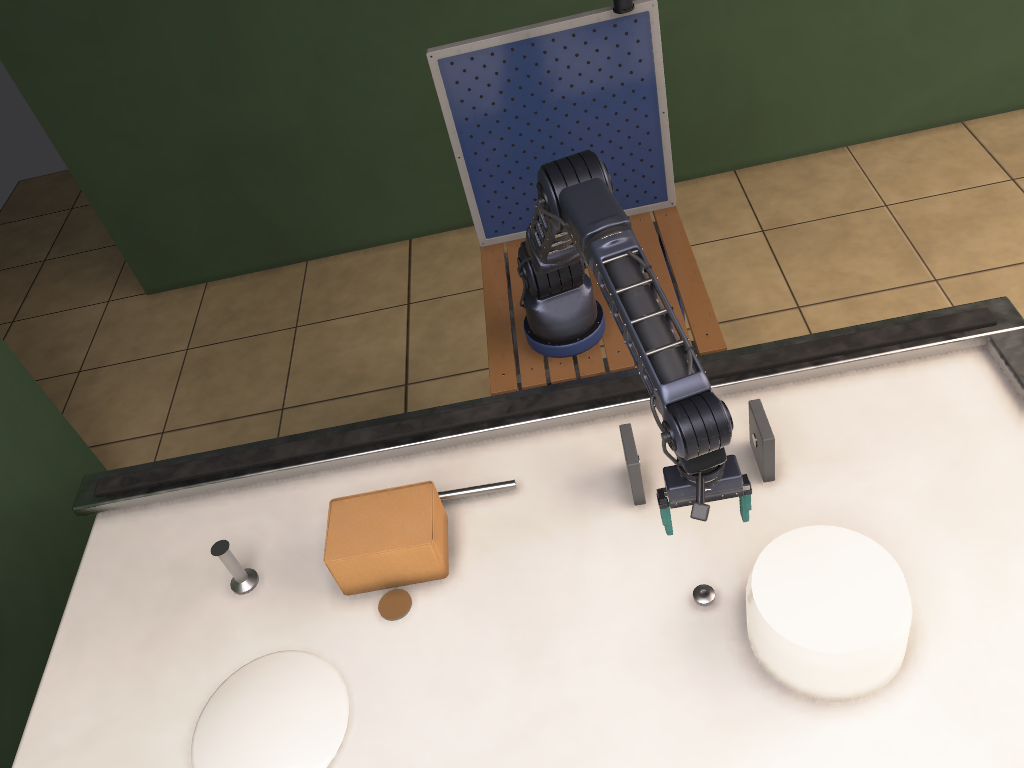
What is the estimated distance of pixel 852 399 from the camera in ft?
6.272

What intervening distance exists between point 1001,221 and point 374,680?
3.006 meters

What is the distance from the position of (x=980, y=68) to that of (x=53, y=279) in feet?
14.580

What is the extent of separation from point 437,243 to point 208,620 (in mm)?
2553

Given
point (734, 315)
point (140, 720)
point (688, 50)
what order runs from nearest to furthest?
point (140, 720) → point (734, 315) → point (688, 50)

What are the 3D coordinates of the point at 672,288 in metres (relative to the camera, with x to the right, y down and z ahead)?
(0.403, -0.240, 2.269)

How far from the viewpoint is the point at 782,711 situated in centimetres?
148.0

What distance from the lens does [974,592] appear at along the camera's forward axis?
1556mm

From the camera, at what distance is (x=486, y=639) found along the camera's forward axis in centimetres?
168.5

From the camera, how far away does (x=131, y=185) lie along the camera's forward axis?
390.7 cm

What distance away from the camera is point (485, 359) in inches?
137.59

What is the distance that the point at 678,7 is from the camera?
3.530 metres

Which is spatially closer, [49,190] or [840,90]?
[840,90]

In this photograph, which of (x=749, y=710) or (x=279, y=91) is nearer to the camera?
(x=749, y=710)

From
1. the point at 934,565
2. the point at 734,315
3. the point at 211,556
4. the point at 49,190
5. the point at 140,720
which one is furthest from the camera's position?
the point at 49,190

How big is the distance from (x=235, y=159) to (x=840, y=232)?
8.285ft

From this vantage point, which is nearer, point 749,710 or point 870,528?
point 749,710

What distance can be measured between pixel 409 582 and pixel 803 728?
772 mm

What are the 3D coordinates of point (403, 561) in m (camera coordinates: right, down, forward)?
(-0.210, 0.343, 1.748)

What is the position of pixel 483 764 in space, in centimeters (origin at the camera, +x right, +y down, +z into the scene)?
(-4.8, 64.0, 151.9)

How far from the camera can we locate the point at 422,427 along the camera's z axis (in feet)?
6.705

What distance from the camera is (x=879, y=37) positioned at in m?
3.668

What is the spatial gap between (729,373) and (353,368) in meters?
1.984
